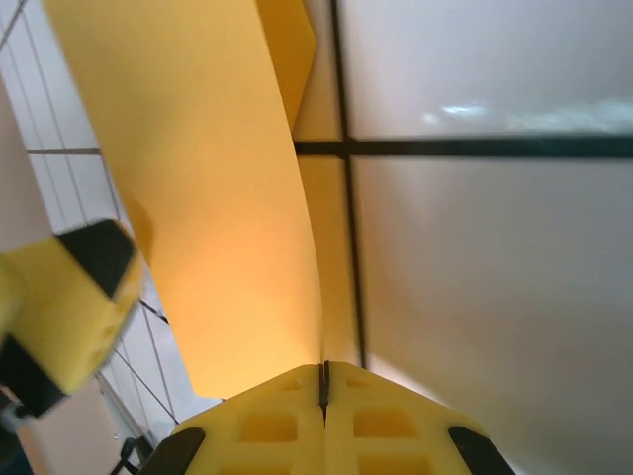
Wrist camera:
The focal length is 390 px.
Q: distance between pixel (482, 261) and pixel (544, 324) (metres)?
approximately 0.015 m
Q: distance between pixel (423, 237) and pixel (452, 117) (metres)?
approximately 0.025 m
Q: distance between pixel (494, 204) and pixel (529, 205) (metres)?
approximately 0.006 m
Pixel (166, 385) and pixel (423, 237): which one is nearer to the camera?
pixel (423, 237)
